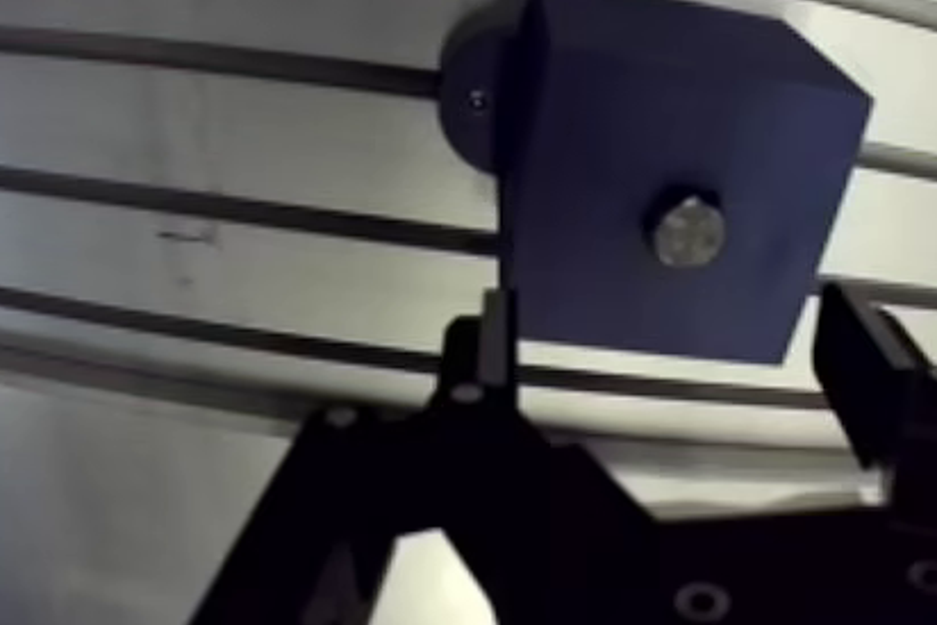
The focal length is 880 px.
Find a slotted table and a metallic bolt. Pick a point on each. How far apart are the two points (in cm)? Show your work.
Slotted table: at (128, 130), depth ≈ 25.7 cm
Metallic bolt: at (681, 228), depth ≈ 19.4 cm
Offset in the image plane ≈ 16.3 cm
Depth offset = 25.7 − 19.4 = 6.3 cm
Distance = √(offset in the image plane² + depth offset²) = √(16.3² + 6.3²) = 17.5 cm
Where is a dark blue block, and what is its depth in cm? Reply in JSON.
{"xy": [583, 130], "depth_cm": 18.8}
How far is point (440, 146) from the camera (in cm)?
26.3
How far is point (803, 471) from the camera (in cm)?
32.3
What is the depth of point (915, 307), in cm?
29.7
